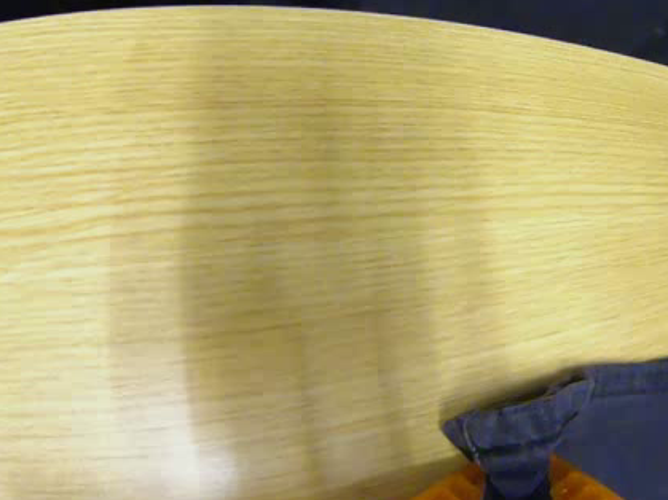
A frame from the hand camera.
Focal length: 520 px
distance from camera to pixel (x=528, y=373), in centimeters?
14.8 centimetres
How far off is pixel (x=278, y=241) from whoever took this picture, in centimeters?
15.0 centimetres
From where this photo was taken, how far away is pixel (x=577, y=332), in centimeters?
15.6 centimetres
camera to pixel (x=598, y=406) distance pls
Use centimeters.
14.1 centimetres
